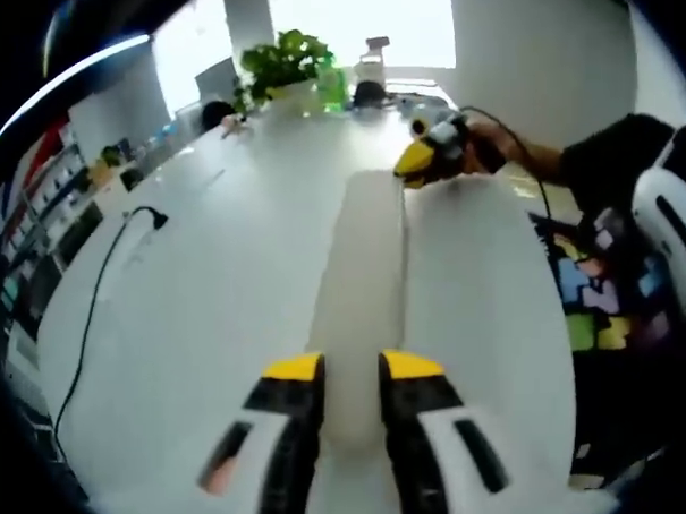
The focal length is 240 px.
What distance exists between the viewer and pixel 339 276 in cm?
16.4

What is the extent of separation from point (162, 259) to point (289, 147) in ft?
1.173

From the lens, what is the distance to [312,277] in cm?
21.8

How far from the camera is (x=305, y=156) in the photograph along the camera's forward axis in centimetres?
42.9

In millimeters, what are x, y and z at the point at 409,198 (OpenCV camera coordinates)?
(83, -73, 281)

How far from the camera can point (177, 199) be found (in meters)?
0.420

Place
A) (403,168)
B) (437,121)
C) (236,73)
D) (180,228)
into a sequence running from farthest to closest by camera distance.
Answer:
(236,73) > (180,228) > (437,121) > (403,168)

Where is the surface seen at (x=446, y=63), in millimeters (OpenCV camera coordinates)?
(956, -1825, 1517)

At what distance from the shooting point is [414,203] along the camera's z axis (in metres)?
0.274

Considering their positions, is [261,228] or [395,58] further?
[395,58]

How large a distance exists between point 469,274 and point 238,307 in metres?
0.216

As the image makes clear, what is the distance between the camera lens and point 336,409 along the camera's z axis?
106 mm

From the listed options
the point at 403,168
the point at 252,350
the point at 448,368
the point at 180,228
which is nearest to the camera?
the point at 448,368

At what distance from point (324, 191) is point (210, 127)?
150.9 cm

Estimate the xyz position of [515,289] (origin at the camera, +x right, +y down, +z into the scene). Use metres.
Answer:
(0.154, 0.030, 0.170)

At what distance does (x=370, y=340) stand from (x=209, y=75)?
315.1 centimetres

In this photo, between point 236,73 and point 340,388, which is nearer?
point 340,388

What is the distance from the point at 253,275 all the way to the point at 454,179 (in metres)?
0.293

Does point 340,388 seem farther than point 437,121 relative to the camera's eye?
No

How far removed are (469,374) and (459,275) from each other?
0.090 meters

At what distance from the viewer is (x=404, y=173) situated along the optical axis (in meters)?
0.226

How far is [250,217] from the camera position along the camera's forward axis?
0.307 meters

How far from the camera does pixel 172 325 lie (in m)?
0.199
